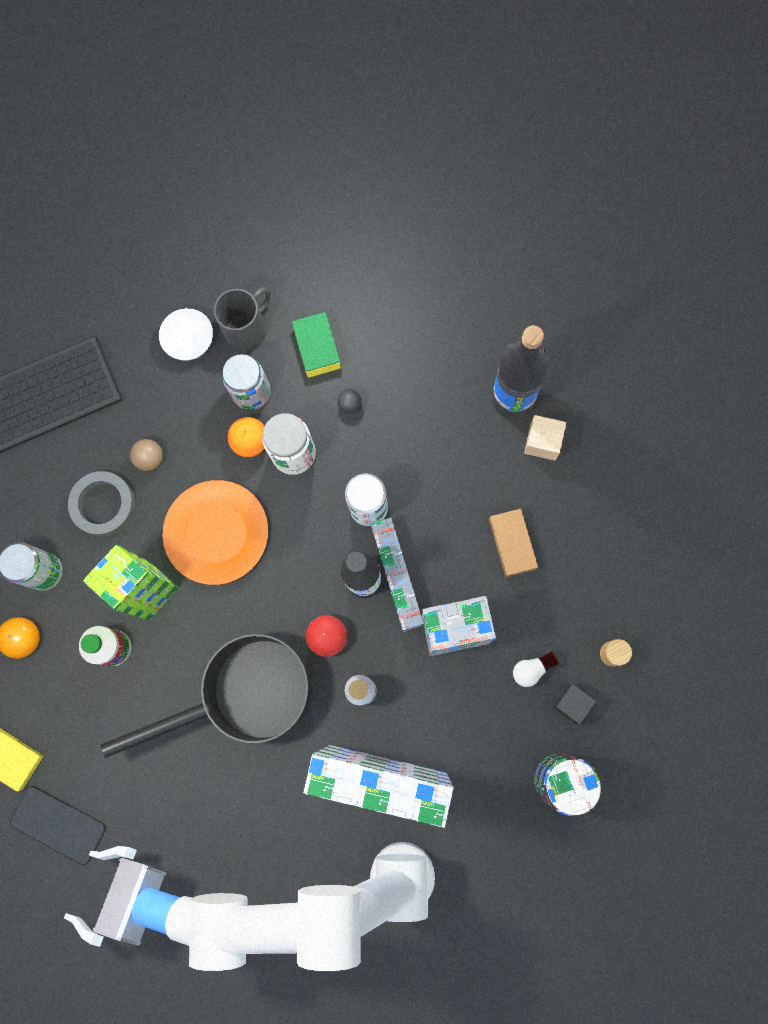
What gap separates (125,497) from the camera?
169.4cm

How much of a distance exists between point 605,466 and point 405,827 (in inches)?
27.39

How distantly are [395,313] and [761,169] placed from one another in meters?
0.72

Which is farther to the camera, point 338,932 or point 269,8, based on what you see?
point 269,8

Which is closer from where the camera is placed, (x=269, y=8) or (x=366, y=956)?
(x=366, y=956)

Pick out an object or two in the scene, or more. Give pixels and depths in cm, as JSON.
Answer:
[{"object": "can", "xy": [366, 499], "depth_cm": 158.0}]

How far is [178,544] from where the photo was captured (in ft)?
5.54

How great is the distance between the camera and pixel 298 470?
168.9 centimetres

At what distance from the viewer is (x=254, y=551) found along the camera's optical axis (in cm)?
168.0

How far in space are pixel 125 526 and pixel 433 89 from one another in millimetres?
996

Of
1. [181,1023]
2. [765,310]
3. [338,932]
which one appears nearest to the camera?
[338,932]

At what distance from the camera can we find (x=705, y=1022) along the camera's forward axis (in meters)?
1.53

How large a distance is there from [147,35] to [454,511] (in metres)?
1.10

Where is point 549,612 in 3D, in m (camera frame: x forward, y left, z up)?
(1.657, -0.280, -0.170)

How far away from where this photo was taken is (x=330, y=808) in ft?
5.27

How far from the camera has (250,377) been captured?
1639mm

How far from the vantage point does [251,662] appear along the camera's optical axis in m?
1.65

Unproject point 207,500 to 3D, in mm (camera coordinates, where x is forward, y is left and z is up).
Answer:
(1705, 307, 20)
